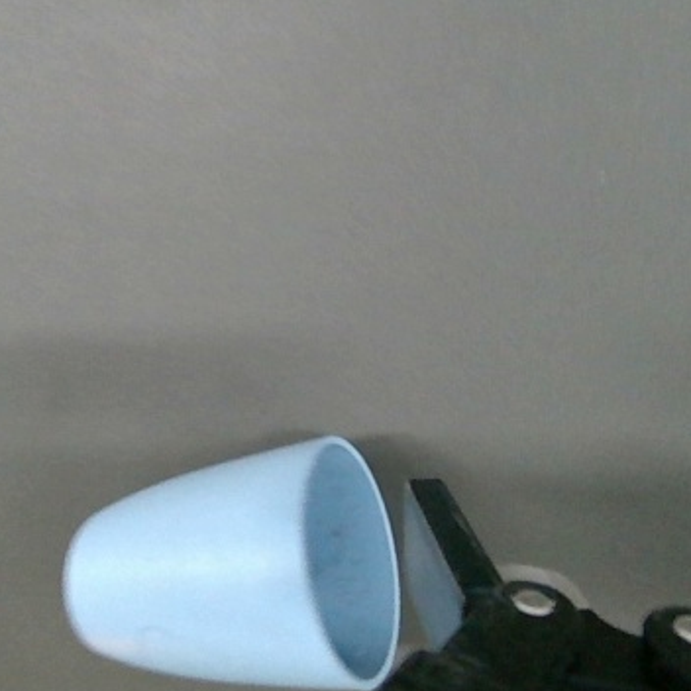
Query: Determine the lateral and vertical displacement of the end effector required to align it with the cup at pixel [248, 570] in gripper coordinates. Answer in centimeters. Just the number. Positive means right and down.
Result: [1.5, 4.3]
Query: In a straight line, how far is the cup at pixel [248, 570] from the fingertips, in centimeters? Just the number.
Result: 7.8
